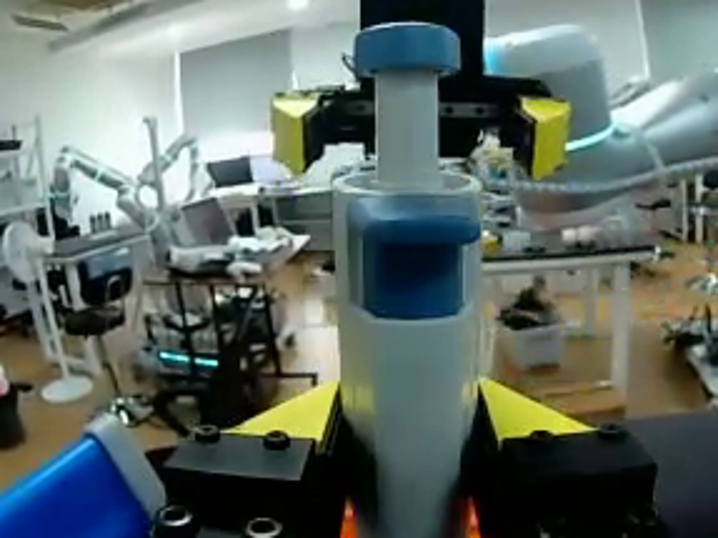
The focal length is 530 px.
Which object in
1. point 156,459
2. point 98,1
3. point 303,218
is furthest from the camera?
point 303,218

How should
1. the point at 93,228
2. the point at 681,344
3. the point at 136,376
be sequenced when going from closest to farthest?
the point at 681,344, the point at 136,376, the point at 93,228

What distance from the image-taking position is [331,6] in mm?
4565

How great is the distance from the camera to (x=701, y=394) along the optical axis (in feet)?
6.218

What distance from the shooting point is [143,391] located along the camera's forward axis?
265.9cm

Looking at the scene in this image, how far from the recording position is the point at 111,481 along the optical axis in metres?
0.264

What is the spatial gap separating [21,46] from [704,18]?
6.726m

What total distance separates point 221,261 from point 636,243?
1.516 metres

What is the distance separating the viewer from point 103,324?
7.367 ft

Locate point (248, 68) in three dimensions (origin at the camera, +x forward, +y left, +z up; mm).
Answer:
(5648, 1287, 2233)

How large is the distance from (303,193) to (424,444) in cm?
543.8

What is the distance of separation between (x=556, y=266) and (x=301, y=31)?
468.5cm

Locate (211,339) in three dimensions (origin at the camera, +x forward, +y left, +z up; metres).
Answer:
(2.640, 0.752, -0.372)

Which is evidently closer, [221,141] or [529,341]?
[529,341]

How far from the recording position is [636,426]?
63.7 cm

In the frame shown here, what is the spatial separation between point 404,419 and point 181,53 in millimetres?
6736

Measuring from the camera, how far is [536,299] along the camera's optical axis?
260.9cm

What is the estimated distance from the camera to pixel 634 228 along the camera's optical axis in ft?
5.391

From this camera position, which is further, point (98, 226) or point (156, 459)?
point (98, 226)

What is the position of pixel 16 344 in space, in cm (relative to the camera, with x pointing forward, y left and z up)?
(346.4, 263.5, -67.6)

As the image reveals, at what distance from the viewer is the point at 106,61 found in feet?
16.922

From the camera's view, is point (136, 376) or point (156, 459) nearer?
point (156, 459)

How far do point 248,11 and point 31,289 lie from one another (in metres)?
3.080
